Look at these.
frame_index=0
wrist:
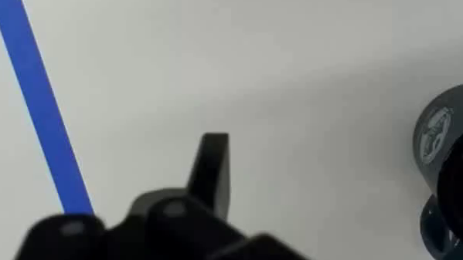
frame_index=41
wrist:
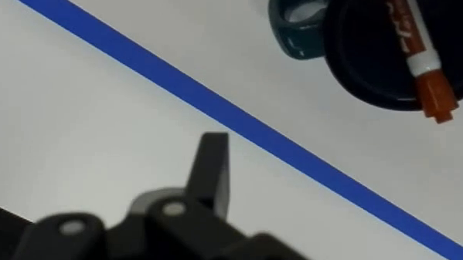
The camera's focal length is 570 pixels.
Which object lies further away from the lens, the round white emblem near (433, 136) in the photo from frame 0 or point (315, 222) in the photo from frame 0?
Point (315, 222) in the photo from frame 0 lies farther out.
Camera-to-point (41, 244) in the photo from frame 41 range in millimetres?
107 mm from the camera.
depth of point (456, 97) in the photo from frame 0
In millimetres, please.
I'd estimate 404 mm.
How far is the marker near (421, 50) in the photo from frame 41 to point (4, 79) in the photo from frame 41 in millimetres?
Around 328 mm, point to point.
